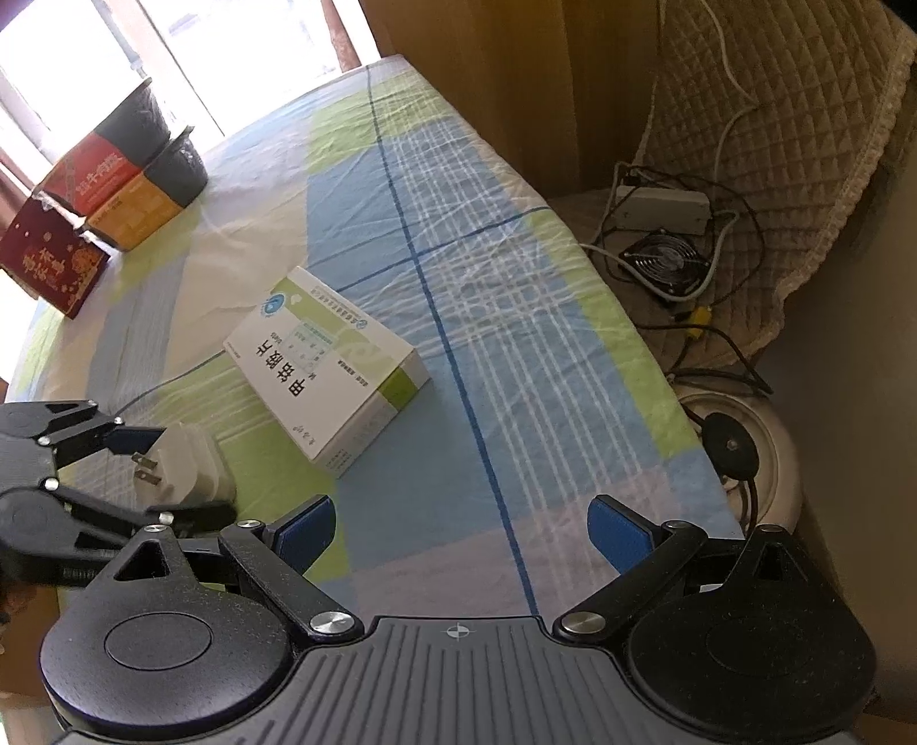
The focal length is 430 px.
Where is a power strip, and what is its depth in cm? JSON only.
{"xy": [676, 210], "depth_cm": 55.8}
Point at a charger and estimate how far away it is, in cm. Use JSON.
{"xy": [183, 469], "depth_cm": 19.5}
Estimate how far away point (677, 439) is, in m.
0.171
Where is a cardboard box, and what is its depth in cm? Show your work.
Position in the image: (332, 373)
Opposite edges: (275, 415), (368, 316)
Size in the image = √((368 - 275)² + (415 - 316)²) = 136 px
Real size ≈ 6.9 cm
Distance from the camera = focal length · real size / size in the image = 430 · 6.9 / 136 = 21.8 cm
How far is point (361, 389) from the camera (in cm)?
19.3
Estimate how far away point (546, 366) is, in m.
0.203
